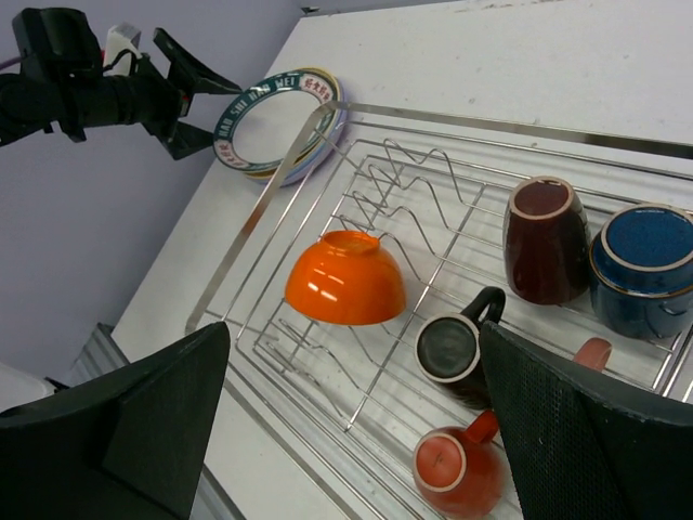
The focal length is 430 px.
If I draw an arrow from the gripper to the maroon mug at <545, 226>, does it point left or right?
right

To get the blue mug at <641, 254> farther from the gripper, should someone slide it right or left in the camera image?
right

